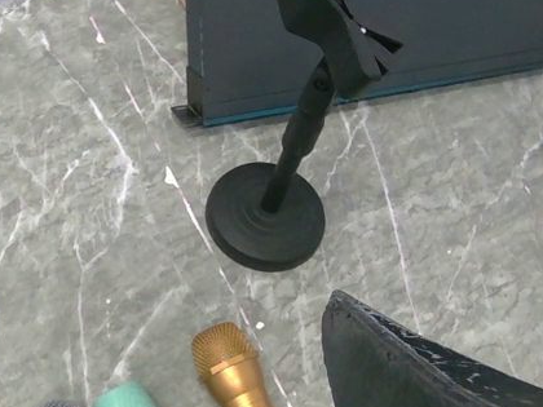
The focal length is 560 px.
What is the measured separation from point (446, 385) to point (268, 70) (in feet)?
1.583

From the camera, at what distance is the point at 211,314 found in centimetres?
46.1

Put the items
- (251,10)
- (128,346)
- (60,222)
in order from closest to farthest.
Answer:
1. (128,346)
2. (60,222)
3. (251,10)

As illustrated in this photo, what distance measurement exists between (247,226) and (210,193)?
0.182ft

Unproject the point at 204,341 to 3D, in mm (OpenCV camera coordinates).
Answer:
(-50, 102, 407)

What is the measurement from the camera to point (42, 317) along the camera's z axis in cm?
42.3

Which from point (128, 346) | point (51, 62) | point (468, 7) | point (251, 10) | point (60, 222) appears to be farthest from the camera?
point (468, 7)

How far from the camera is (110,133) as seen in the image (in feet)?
1.753

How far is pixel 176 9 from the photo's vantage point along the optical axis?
64.8 centimetres

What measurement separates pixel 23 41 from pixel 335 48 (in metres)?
0.385

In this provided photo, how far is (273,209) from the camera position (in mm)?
503

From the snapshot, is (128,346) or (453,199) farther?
(453,199)

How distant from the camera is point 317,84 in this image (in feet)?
1.240

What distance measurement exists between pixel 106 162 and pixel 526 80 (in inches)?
19.73

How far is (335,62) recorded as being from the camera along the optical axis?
34.6 centimetres

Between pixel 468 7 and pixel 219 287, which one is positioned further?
pixel 468 7

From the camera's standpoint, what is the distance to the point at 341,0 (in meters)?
0.339

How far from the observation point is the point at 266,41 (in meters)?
0.528

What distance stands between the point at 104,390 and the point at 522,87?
0.580 m

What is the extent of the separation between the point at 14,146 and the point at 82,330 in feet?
0.639

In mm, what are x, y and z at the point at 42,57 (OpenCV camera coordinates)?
(-241, -155, 566)

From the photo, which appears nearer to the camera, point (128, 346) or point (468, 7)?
point (128, 346)

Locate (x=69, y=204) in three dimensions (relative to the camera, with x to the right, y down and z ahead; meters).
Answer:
(-0.182, 0.001, 0.482)
